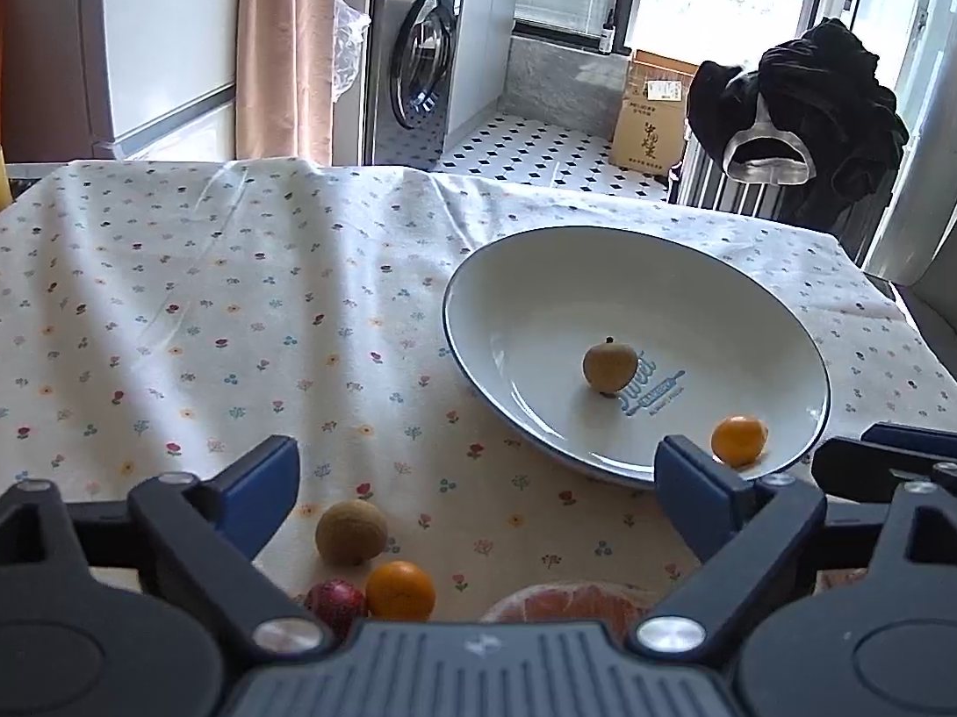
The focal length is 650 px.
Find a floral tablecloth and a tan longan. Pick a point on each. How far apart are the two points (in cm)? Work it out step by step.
Floral tablecloth: pixel (137, 319), depth ≈ 33.2 cm
Tan longan: pixel (608, 362), depth ≈ 32.5 cm
Offset across the image ≈ 25.9 cm
Depth offset = 33.2 − 32.5 = 0.7 cm
Total distance = √(offset across the image² + depth offset²) = √(25.9² + 0.7²) = 25.9 cm
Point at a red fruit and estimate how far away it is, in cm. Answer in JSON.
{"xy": [336, 602], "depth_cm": 20.2}
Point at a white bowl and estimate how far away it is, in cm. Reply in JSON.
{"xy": [488, 311], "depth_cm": 35.0}
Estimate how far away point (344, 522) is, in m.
0.229
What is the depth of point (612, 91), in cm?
274.8
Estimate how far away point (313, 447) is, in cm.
28.3
